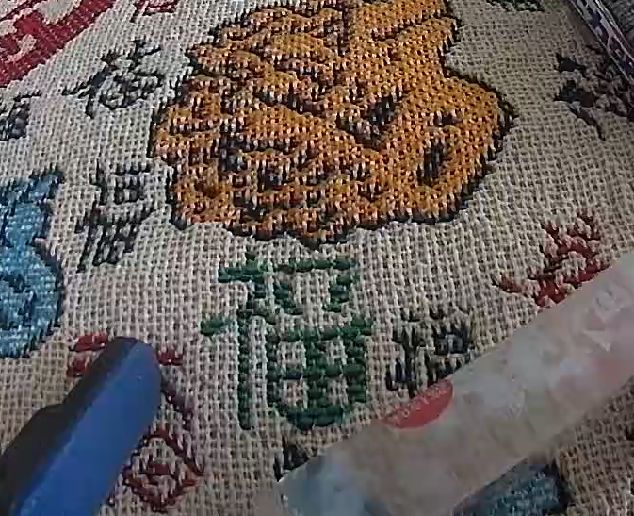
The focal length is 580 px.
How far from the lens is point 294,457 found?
0.105 meters

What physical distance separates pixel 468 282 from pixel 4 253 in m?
0.114

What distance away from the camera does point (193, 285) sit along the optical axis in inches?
4.93

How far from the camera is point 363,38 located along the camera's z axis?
15.6cm

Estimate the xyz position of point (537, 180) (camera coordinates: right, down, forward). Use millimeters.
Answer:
(51, -17, 126)

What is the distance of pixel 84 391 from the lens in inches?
3.58

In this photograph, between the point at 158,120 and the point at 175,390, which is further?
the point at 158,120

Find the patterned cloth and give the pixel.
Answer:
[328,113]

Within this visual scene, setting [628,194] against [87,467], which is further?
[628,194]

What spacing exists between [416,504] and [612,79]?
121 millimetres

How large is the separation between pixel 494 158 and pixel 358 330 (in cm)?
5.2

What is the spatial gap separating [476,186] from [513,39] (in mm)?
54

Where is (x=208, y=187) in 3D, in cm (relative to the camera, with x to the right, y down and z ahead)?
(-2.6, -1.6, 13.6)

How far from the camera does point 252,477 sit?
4.08 inches

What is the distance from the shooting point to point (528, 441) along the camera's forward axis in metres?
0.087

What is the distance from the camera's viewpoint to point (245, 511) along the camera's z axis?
101 millimetres

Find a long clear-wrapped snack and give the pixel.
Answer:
(582, 329)

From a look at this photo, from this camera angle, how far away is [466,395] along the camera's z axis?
9.0cm

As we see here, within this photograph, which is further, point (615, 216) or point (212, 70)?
point (212, 70)
